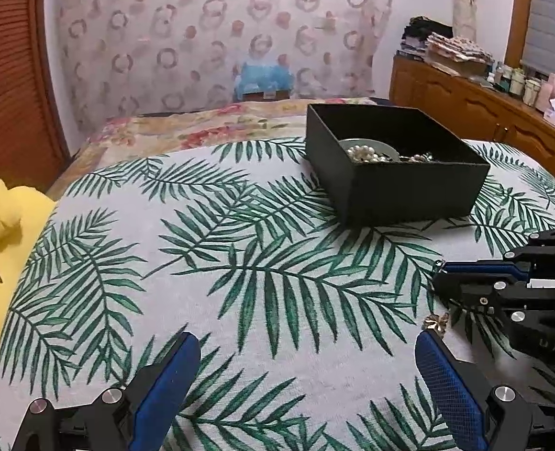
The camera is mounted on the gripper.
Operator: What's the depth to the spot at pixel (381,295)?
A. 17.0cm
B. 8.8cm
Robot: A
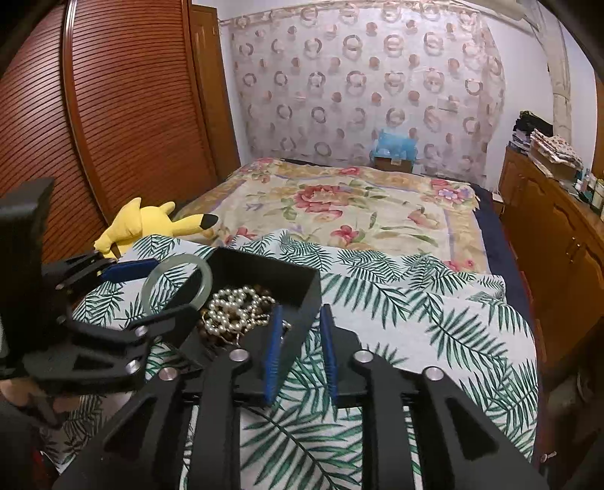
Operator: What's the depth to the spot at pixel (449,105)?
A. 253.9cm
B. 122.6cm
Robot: B
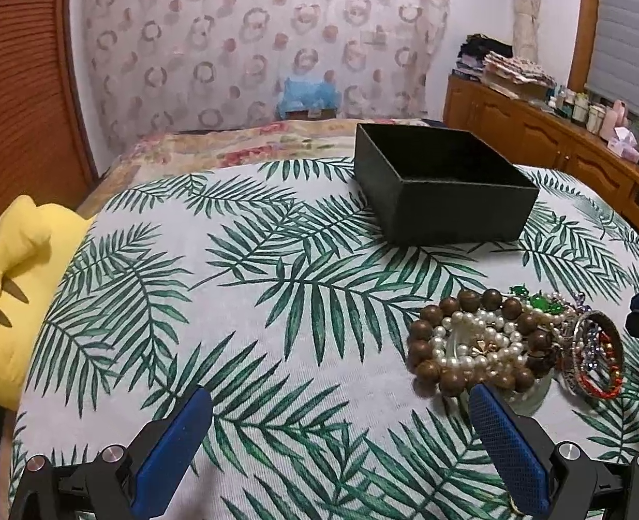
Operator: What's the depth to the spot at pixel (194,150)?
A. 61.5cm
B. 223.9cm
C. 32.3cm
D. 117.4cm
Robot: D
